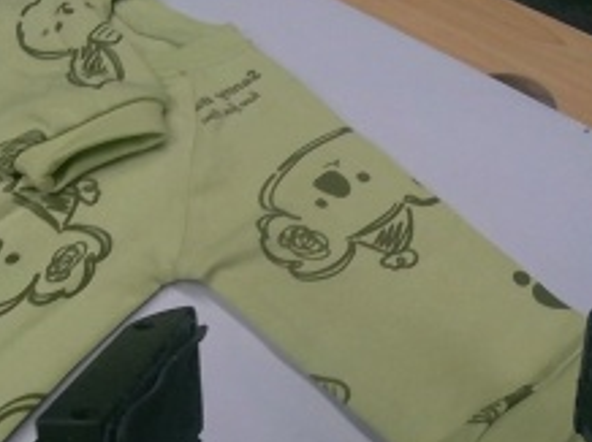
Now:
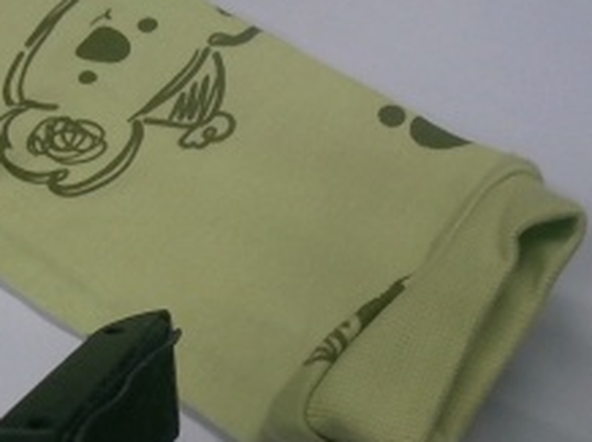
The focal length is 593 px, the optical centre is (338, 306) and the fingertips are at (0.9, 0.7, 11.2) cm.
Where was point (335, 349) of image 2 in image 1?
[490, 417]
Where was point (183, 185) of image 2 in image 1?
[381, 291]
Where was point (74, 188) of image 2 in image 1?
[306, 275]
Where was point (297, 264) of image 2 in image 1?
[453, 360]
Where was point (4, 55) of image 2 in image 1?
[262, 173]
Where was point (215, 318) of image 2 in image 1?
[399, 382]
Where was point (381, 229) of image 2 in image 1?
[509, 350]
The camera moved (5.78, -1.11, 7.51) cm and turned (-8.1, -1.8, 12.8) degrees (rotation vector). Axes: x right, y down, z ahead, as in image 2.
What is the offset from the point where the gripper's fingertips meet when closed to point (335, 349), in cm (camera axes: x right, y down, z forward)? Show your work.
In image 1: (490, 417)
Lens distortion: small
With the camera's turn undone = (490, 417) rotated by (8.1, 1.8, -12.8) degrees = (519, 295)
Parallax in x = 519 − 335 = 184 px
Pixels from centre = 519 − 338 = 181 px
Depth = (focal length × move right − pixels from centre × move ahead) ÷ parallax = (593 × 5.78 − 181 × 7.51) ÷ 184 = (3427.54 − 1359.31) ÷ 184 = 2068.23 ÷ 184 = 11.2 cm
Right of the camera = (x − centre x) × depth ÷ focal length = (335 − 338) × 11.2 ÷ 593 = -0.1 cm
Down from the camera = (y − centre y) × depth ÷ focal length = (349 − 306) × 11.2 ÷ 593 = 0.8 cm
From the fingertips = (right, down, depth) − fingertips = (-0.1, 0.8, 11.2) − (0.9, 0.7, 11.2) = (-1.0, 0.1, 0.0) cm
Between the fingers? yes
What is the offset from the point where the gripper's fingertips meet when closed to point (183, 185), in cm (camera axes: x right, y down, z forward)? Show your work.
In image 1: (381, 291)
Lens distortion: small
With the camera's turn undone = (381, 291) rotated by (8.1, 1.8, -12.8) degrees = (387, 195)
Parallax in x = 387 − 183 = 204 px
Pixels from centre = 387 − 338 = 49 px
Depth = (focal length × move right − pixels from centre × move ahead) ÷ parallax = (593 × 5.78 − 49 × 7.51) ÷ 204 = (3427.54 − 367.99) ÷ 204 = 3059.55 ÷ 204 = 15.0 cm
Right of the camera = (x − centre x) × depth ÷ focal length = (183 − 338) × 15.0 ÷ 593 = -3.9 cm
Down from the camera = (y − centre y) × depth ÷ focal length = (185 − 306) × 15.0 ÷ 593 = -3.1 cm
From the fingertips = (right, down, depth) − fingertips = (-3.9, -3.1, 15.0) − (0.9, 0.7, 11.2) = (-4.8, -3.8, 3.8) cm
Between the fingers? no
